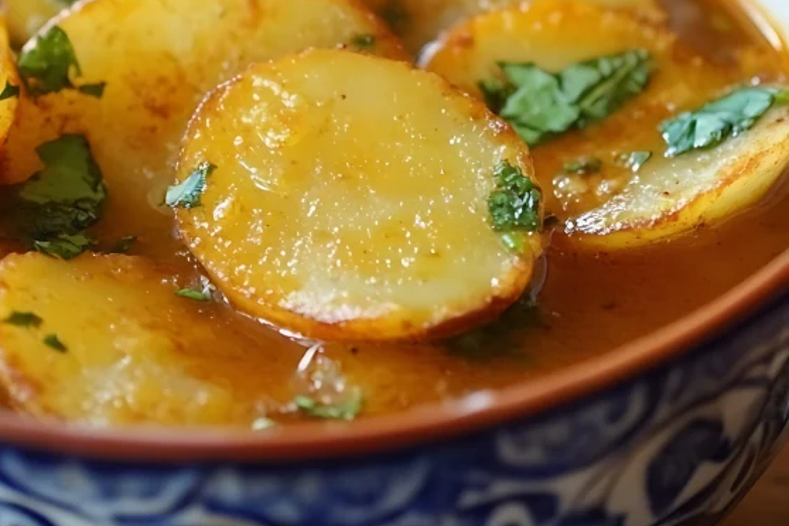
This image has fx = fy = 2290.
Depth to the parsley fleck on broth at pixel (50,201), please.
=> 30.8 centimetres
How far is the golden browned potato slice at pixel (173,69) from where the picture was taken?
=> 32.2 centimetres
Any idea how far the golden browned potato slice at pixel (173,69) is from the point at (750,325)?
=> 9.6 centimetres
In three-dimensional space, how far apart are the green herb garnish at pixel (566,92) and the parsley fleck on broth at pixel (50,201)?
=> 7.7 centimetres
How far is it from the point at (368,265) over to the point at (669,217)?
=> 4.5 centimetres
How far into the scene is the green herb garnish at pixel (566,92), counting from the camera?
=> 32.8 centimetres
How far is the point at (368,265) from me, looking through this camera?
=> 29.1 centimetres
